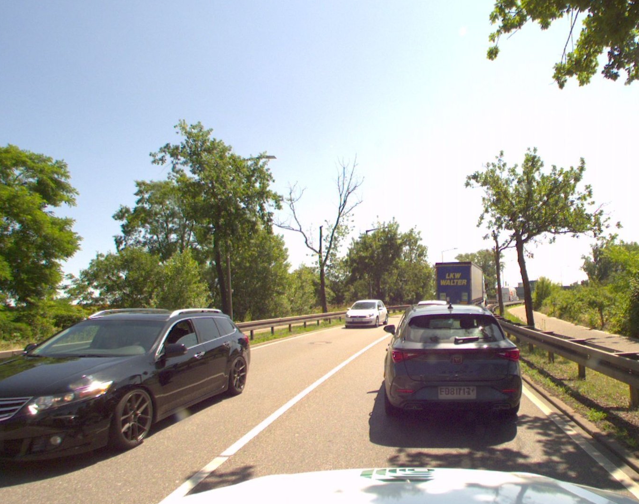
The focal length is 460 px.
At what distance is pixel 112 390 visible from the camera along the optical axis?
520 cm

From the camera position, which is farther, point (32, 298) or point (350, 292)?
point (350, 292)

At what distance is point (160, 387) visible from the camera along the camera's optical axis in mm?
5493

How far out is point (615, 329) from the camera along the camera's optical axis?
13.8 meters

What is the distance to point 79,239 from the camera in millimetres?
28090

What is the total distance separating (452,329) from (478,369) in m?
0.51

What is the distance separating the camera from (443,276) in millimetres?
31638

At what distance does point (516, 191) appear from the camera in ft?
47.3

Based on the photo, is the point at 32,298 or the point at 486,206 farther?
the point at 32,298

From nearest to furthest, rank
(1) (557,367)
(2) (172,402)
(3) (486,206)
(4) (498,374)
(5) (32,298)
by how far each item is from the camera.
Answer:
(4) (498,374), (2) (172,402), (1) (557,367), (3) (486,206), (5) (32,298)

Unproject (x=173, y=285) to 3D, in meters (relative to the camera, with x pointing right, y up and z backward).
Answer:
(-7.79, -1.96, -27.02)

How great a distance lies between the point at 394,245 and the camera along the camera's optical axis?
3901cm

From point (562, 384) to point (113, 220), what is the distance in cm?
4272

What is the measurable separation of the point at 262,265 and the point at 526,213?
18.9 meters

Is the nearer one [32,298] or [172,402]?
[172,402]

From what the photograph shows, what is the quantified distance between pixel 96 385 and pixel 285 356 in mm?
7572

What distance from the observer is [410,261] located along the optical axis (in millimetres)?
61696

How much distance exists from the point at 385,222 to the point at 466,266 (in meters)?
9.71

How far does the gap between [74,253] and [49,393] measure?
930 inches

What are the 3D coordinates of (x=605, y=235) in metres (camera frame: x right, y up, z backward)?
(9.91, 0.61, -14.55)

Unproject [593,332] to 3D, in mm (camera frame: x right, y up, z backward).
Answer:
(9594, -2737, -14504)

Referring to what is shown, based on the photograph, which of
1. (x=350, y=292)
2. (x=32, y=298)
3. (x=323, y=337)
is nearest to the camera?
(x=323, y=337)

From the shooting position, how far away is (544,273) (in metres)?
33.3
